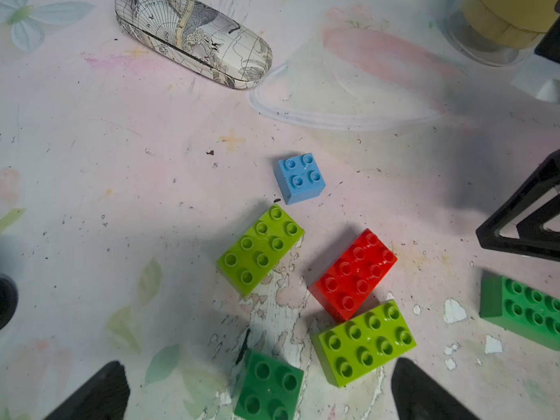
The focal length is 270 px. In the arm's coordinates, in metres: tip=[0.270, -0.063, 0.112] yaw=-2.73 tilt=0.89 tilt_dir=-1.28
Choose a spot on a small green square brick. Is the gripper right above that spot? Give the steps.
Small green square brick: pixel (268, 390)
Where the gripper would land: (236, 349)
Offset right in the picture ≈ 0.016 m
Offset up in the picture ≈ -0.017 m
Picture right, in the arm's axes = (cos(yaw), sin(yaw)) = (cos(-2.73), sin(-2.73)) = (-0.916, -0.400)
Picture up, in the arm's axes = (-sin(yaw), cos(yaw)) = (0.400, -0.916)
Move = offset right × picture right + offset up × picture up = 0.016 × (-0.916, -0.400) + (-0.017) × (0.400, -0.916) = (-0.021, 0.009) m
New position = tip + move = (0.270, -0.063) + (-0.021, 0.009) = (0.249, -0.054) m
Distance to move = √((-0.021)² + 0.009²) = 0.023 m
Lined up (within 0.02 m)? 0.023 ≥ 0.02, so no
